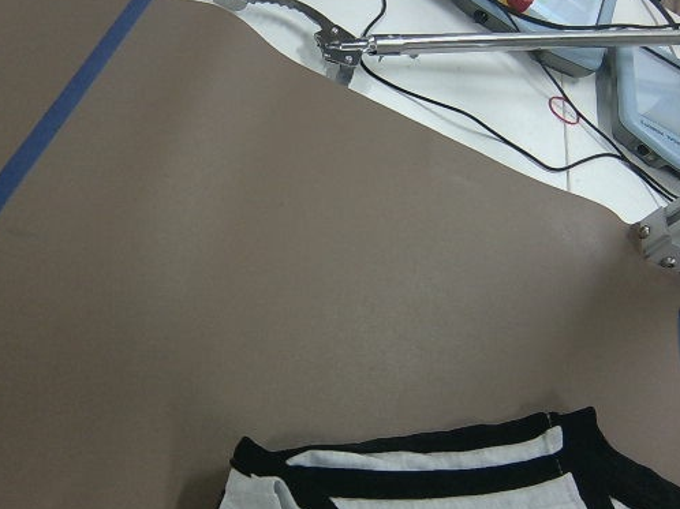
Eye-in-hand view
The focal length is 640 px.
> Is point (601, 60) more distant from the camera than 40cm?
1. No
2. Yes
2
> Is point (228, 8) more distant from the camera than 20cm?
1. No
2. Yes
2
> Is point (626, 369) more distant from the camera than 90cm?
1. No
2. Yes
1
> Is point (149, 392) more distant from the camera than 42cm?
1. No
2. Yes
1
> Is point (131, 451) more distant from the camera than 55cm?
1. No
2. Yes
1
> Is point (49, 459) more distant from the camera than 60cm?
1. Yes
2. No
2
